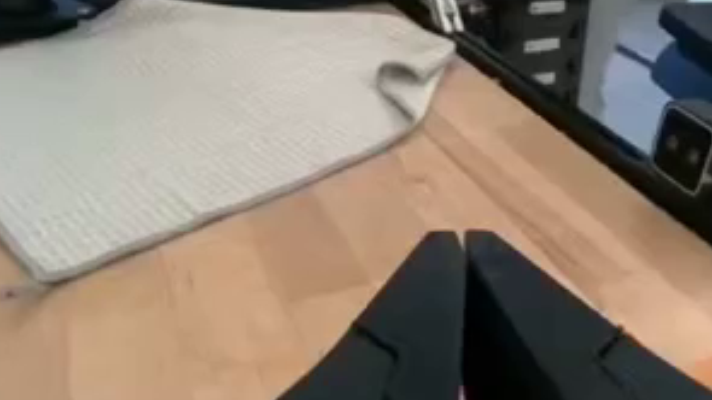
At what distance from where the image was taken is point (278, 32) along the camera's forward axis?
711mm

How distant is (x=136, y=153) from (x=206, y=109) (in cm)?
7.5

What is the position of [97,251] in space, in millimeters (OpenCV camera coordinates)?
(-135, 26, 418)

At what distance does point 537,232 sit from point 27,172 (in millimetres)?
311

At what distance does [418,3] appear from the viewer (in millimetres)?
808

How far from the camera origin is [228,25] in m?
0.73

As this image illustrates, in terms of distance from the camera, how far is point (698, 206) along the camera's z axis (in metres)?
0.45

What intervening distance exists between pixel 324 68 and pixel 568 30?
17.22 inches

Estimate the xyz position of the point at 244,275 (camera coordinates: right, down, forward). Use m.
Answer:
(-0.056, 0.038, 0.407)

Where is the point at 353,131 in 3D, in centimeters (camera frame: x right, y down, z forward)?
(-0.1, -4.8, 54.3)

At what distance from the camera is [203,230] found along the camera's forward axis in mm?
442

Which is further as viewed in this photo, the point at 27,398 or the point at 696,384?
the point at 27,398

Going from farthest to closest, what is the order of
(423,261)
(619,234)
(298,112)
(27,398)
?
1. (298,112)
2. (619,234)
3. (27,398)
4. (423,261)

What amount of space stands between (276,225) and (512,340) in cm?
37.4

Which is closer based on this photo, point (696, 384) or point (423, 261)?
point (696, 384)

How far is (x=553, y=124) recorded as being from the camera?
22.57 inches

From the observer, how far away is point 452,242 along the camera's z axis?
0.10 meters

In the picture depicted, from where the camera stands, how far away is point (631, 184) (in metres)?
0.49

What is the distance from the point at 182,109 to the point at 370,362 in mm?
523

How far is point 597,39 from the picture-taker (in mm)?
1025

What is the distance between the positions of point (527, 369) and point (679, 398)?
0.051ft

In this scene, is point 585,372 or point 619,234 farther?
point 619,234

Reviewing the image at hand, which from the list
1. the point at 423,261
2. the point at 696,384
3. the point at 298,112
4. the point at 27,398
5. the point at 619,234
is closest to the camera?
the point at 696,384
